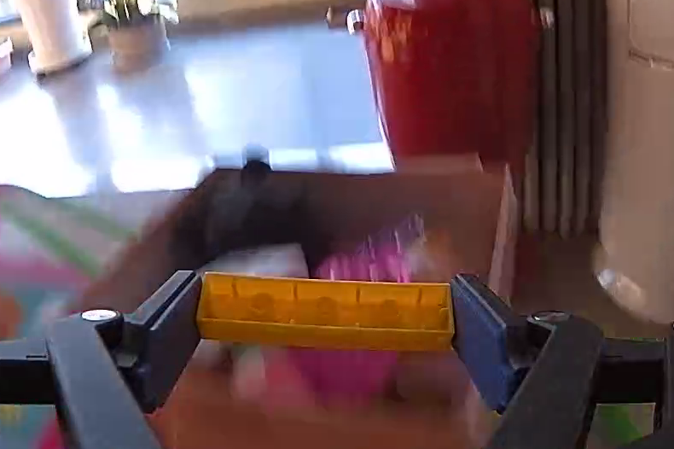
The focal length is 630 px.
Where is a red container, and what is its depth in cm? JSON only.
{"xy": [450, 42], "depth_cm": 85.2}
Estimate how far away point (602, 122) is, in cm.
100.4
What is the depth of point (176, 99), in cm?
225.2
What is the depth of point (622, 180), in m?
0.912
